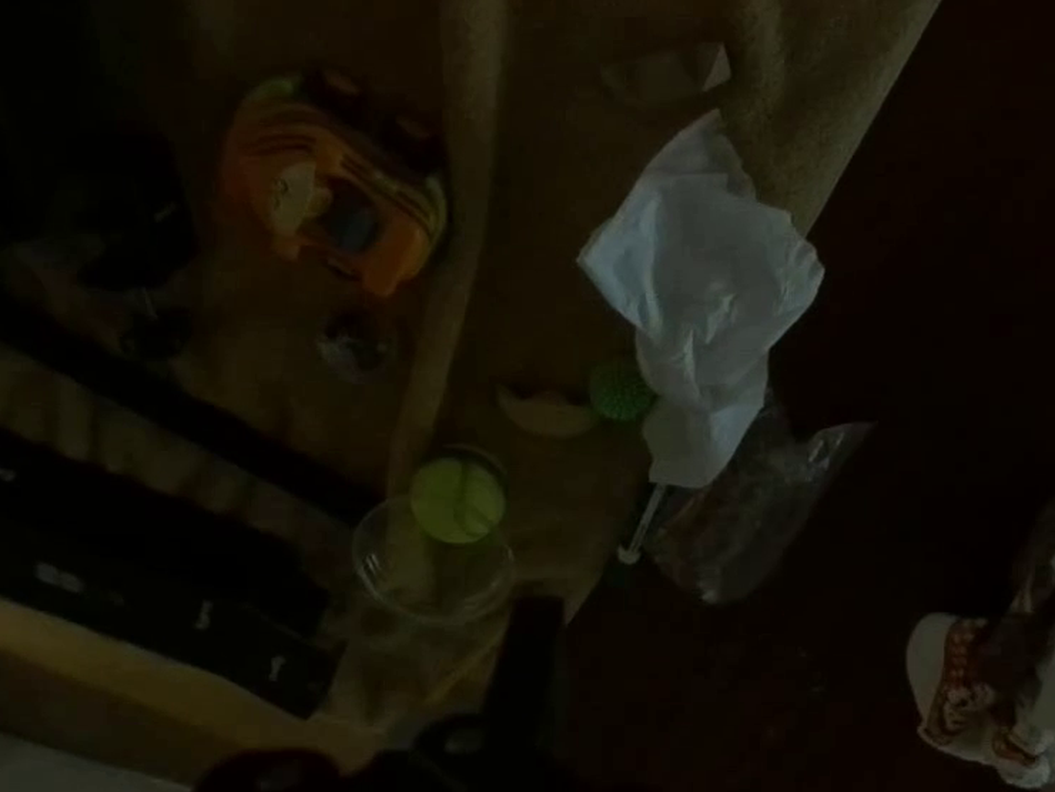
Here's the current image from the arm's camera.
[request] Pushing the green spiky ball at (622, 390) in a straight line until it touches the orange toy: which way does the green spiky ball at (622, 390) travel in the camera's view, right or left?
[reply] left
[request] If someone viewed this photo upside down, would the yellow-green ball at (458, 498) look lower than the orange toy to them?
[reply] no
[request] If this photo were rotated 90 degrees counterclockwise, would the green spiky ball at (622, 390) end up below or above the orange toy?
[reply] above
